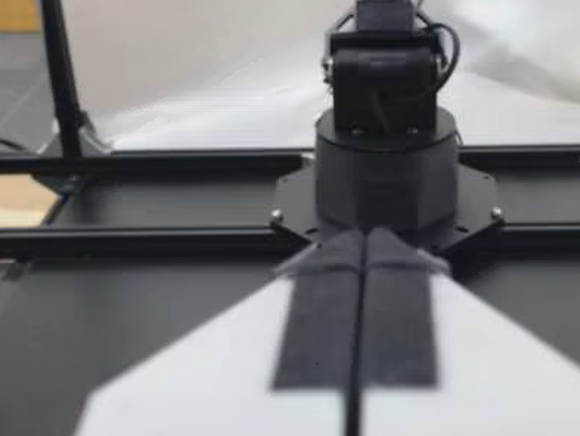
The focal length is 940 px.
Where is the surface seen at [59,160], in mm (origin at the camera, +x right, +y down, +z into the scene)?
(-247, -61, 1035)

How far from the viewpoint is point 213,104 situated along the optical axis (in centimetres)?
113.7

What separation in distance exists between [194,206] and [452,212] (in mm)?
281

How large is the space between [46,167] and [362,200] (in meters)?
0.43

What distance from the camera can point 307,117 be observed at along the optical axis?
1.11m

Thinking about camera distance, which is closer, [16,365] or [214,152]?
[16,365]

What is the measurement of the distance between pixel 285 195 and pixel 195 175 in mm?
185

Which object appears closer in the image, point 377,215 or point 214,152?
point 377,215

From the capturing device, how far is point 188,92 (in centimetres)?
113.1

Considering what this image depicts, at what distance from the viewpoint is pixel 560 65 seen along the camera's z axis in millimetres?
1123

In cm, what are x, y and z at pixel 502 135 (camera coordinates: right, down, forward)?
(24.5, -9.6, 108.0)

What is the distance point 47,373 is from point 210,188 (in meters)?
0.35

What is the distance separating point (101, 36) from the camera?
1.10 meters

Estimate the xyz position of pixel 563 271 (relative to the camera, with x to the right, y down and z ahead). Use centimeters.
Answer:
(23.2, 4.5, 78.6)

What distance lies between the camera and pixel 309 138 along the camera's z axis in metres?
1.08

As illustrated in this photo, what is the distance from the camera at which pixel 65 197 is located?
0.99m

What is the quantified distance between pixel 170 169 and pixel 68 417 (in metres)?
0.44

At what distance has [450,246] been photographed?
77.5 centimetres

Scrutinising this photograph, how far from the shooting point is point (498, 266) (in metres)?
0.80

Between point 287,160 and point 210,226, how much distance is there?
0.640 ft
